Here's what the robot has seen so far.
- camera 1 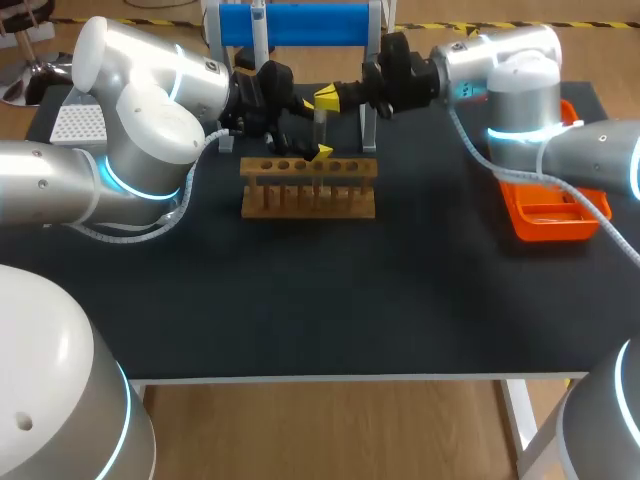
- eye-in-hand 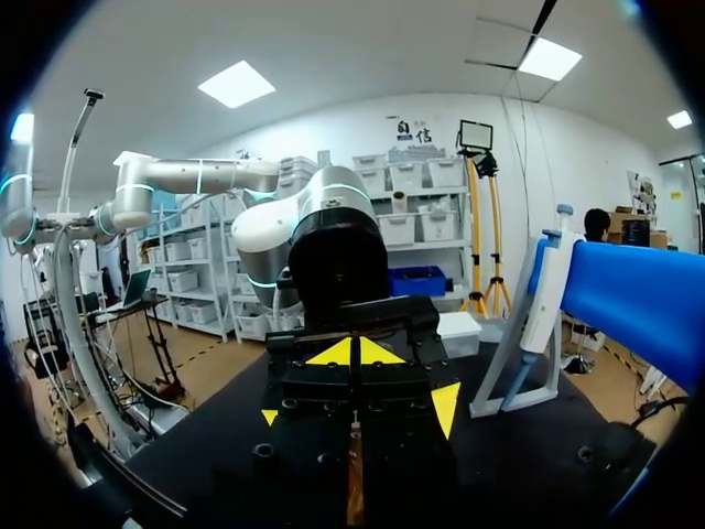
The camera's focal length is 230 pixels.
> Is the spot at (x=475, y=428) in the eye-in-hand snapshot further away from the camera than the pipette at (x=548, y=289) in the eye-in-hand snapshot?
Yes
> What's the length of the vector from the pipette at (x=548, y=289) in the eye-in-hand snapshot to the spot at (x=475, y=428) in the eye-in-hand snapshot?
0.23m
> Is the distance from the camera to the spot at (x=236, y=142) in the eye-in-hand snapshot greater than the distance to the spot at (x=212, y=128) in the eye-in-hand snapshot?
Yes
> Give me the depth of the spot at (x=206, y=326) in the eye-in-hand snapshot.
2.38m
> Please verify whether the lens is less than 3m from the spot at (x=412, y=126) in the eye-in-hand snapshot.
Yes
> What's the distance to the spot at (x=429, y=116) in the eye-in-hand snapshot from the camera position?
2.10m
